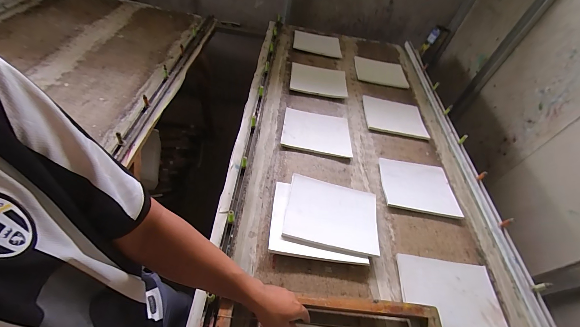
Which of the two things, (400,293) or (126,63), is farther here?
(126,63)

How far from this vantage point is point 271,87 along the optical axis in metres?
1.11

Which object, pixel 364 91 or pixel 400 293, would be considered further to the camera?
pixel 364 91

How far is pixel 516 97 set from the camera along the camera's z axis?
1.15 m

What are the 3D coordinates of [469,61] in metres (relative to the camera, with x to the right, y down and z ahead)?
(1.027, -0.582, 1.455)

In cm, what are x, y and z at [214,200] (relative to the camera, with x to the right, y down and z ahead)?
(-48.5, 24.1, 163.5)

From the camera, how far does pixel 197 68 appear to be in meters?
1.53

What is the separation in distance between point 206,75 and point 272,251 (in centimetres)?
127.4

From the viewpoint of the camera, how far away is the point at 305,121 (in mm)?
992

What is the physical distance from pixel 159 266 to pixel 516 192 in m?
1.46

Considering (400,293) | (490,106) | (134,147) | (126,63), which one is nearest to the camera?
(400,293)

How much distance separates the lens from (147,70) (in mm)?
1012

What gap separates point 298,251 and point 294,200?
153 millimetres

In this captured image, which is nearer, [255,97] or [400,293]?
[400,293]

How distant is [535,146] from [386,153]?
66.4 cm

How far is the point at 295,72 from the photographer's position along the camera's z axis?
3.814 feet

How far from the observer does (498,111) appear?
1.27 meters

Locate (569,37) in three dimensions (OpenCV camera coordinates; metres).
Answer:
(1.070, -0.483, 0.972)

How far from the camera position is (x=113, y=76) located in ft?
3.10

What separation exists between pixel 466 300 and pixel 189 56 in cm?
127.5

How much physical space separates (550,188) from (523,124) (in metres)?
0.29

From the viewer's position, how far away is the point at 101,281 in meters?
0.32

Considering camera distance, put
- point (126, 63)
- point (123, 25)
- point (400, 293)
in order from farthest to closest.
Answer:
point (123, 25), point (126, 63), point (400, 293)
